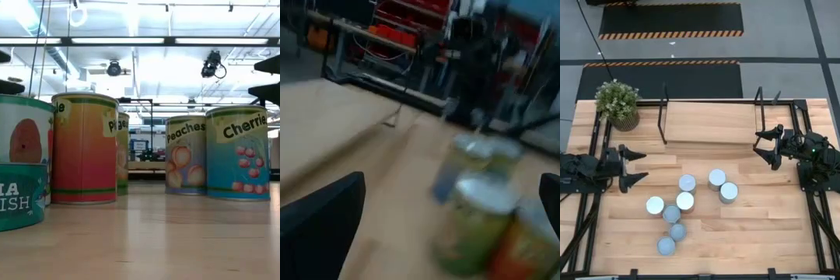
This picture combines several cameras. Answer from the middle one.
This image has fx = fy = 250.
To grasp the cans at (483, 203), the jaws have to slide right.
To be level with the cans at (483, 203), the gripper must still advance 11.6 centimetres.
